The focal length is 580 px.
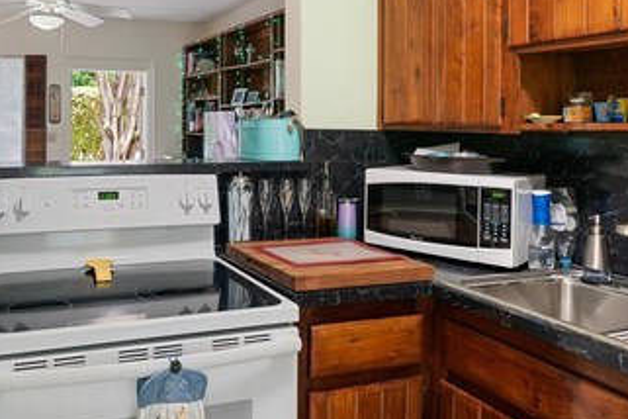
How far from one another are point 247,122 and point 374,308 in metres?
0.91

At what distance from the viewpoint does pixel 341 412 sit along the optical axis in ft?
5.58

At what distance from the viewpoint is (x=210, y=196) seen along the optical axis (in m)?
1.97

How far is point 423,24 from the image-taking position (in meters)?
2.17

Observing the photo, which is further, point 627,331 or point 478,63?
point 478,63

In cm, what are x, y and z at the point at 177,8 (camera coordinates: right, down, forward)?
(-141, -208, 565)

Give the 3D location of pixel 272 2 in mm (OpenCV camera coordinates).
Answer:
(-385, -1916, 5202)

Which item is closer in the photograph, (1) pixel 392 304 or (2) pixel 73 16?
(1) pixel 392 304

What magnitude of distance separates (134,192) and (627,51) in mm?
1589

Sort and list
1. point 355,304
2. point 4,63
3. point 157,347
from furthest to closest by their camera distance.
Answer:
point 4,63, point 355,304, point 157,347

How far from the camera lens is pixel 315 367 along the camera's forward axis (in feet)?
5.43

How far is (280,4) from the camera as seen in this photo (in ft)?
16.8

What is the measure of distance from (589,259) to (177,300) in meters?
1.27

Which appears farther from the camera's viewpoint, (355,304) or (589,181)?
(589,181)

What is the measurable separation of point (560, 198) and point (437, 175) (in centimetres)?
38

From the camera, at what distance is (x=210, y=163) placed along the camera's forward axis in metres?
2.05

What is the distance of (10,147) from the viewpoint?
5.56m

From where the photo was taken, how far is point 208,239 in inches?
78.9

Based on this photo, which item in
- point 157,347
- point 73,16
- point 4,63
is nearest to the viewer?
point 157,347

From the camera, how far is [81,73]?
597cm

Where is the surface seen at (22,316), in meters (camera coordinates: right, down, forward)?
(-0.71, 0.27, 1.34)

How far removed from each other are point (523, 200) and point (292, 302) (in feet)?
2.71

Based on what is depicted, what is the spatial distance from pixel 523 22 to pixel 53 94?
5.16 metres
